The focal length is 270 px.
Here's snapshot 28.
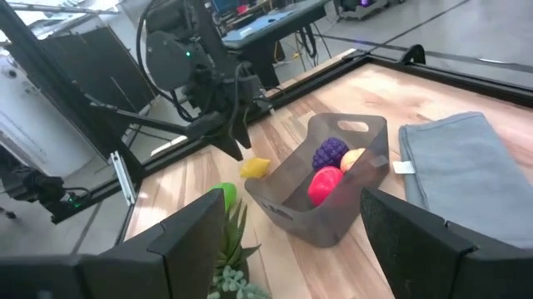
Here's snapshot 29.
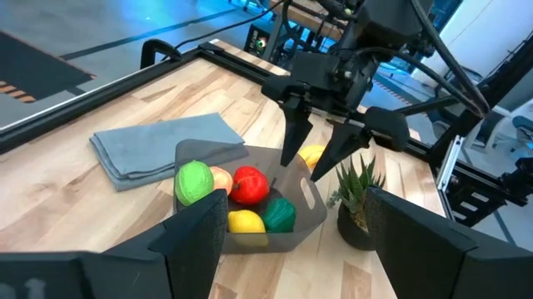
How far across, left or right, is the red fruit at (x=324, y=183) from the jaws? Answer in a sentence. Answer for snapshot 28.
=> To be in line with the red fruit at (x=324, y=183), the fingertips should slide 2.6 in right.
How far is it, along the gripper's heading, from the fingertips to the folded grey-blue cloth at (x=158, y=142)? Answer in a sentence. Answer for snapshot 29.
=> The approach-axis offset between the TCP and the folded grey-blue cloth at (x=158, y=142) is 13.1 in.
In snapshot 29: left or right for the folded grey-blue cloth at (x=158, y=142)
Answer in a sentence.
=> For alignment with the folded grey-blue cloth at (x=158, y=142), the direction of travel is left.
